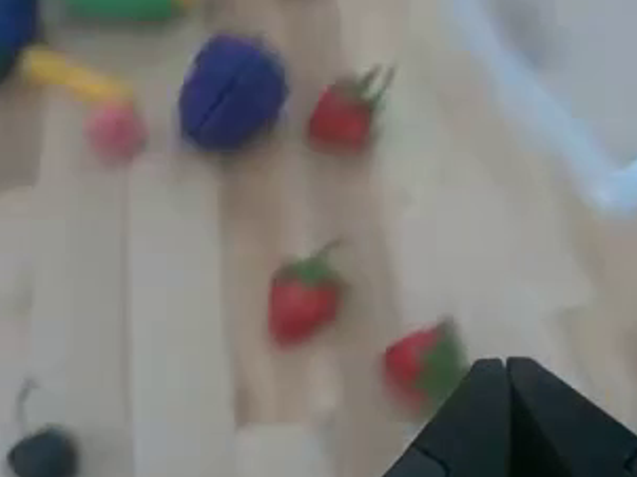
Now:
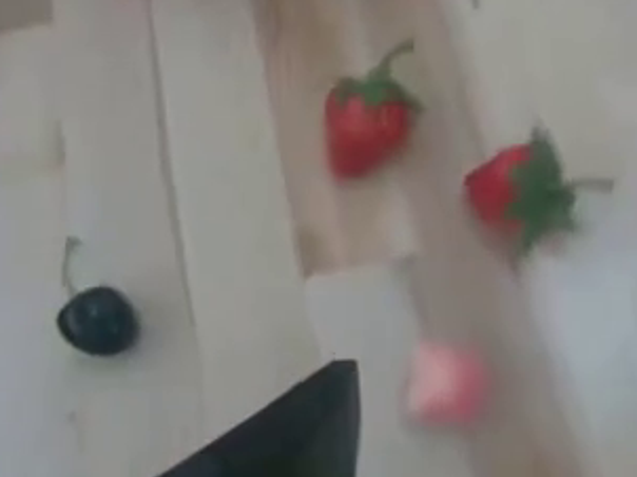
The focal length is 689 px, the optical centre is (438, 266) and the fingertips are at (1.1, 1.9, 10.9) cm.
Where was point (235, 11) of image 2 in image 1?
[201, 195]
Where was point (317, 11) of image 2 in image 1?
[270, 202]
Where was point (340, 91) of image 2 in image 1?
[284, 272]
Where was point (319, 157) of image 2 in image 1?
[261, 325]
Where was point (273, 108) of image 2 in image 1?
[224, 280]
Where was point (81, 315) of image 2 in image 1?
[31, 453]
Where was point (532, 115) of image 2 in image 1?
[443, 299]
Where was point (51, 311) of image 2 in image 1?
[2, 447]
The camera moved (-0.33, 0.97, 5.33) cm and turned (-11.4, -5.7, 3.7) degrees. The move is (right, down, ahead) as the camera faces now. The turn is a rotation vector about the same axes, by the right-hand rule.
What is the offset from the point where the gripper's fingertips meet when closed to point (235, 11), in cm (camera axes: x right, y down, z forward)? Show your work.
Same point in image 1: (201, 195)
Lens distortion: small
With the camera's turn undone = (201, 195) rotated by (11.4, 5.7, -3.7) degrees = (259, 70)
Parallax in y = 70 − 11 = 59 px
Pixels from centre = 70 − 266 = -196 px
Depth = (focal length × move down − pixels from centre × move ahead) / parallax = (689 × 0.97 − (-196) × 5.33) / 59 = (668.33 − (-1044.68)) / 59 = 1713.01 / 59 = 29.0 cm
Right of the camera = (x − centre x) × depth / focal length = (235 − 438) × 29.0 / 689 = -8.5 cm
Down from the camera = (y − centre y) × depth / focal length = (11 − 266) × 29.0 / 689 = -10.7 cm
From the fingertips = (right, down, depth) − fingertips = (-8.5, -10.7, 29.0) − (1.1, 1.9, 10.9) = (-9.6, -12.6, 18.1) cm
Would the fingertips close on that exact spot? no
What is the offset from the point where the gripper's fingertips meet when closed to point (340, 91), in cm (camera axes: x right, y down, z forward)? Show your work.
Same point in image 1: (284, 272)
Lens distortion: small
With the camera's turn undone = (284, 272) rotated by (11.4, 5.7, -3.7) degrees = (349, 142)
Parallax in y = 142 − 91 = 51 px
Pixels from centre = 142 − 266 = -124 px
Depth = (focal length × move down − pixels from centre × move ahead) / parallax = (689 × 0.97 − (-124) × 5.33) / 51 = (668.33 − (-660.92)) / 51 = 1329.25 / 51 = 26.1 cm
Right of the camera = (x − centre x) × depth / focal length = (340 − 438) × 26.1 / 689 = -3.7 cm
Down from the camera = (y − centre y) × depth / focal length = (91 − 266) × 26.1 / 689 = -6.6 cm
From the fingertips = (right, down, depth) − fingertips = (-3.7, -6.6, 26.1) − (1.1, 1.9, 10.9) = (-4.8, -8.5, 15.2) cm
Would the fingertips close on that exact spot? no
